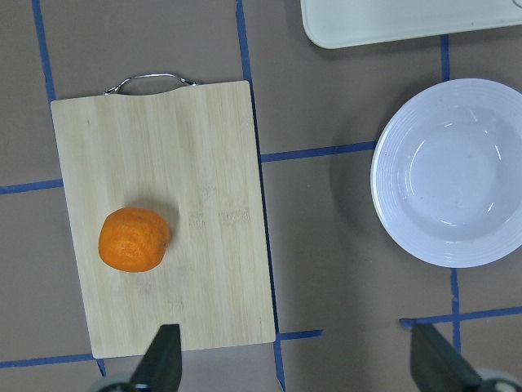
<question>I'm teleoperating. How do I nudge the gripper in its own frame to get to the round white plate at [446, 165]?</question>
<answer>21.1 cm right, then 6.2 cm up, then 31.6 cm forward</answer>
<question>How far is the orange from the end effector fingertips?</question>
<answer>28.9 cm</answer>
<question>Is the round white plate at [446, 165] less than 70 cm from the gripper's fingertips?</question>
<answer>yes</answer>
